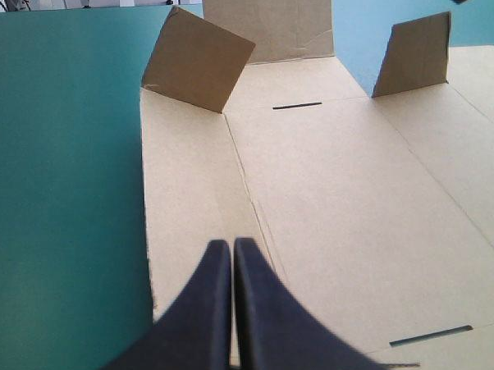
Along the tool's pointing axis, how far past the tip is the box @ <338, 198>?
9 inches.
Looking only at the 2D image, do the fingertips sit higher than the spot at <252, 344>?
Yes.
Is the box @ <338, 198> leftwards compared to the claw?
No.
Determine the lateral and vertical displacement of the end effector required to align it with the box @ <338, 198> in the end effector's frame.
Right: 4 inches / down: 4 inches.
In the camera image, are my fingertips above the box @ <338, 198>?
No.
